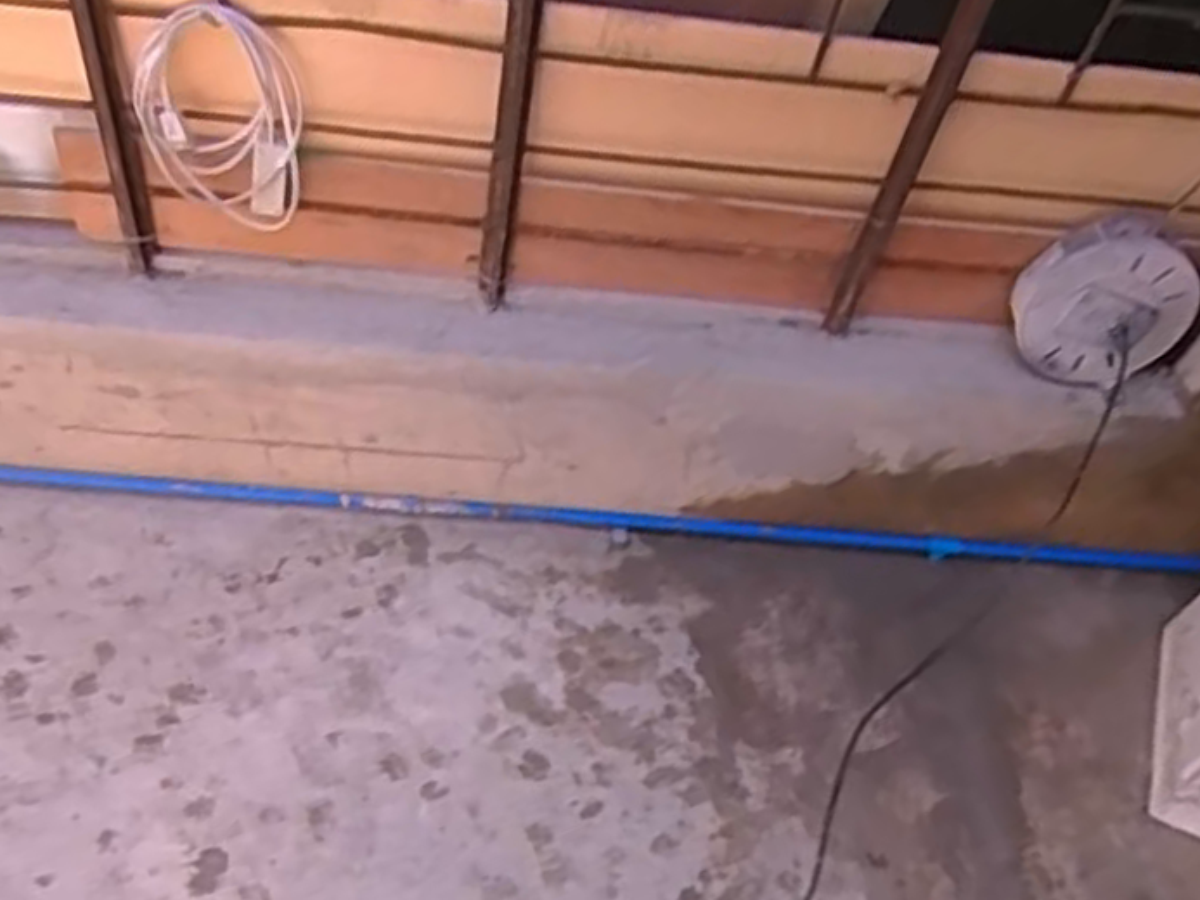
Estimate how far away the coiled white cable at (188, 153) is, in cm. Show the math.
Endpoints: (217, 0), (217, 211)
Real span ≈ 28.1 cm
Apparent span = 211 - 0 = 211 px
Focal length ≈ 1120 px
Depth = focal length × real span / apparent span = 1120 × 28.1 / 211 = 149.2 cm
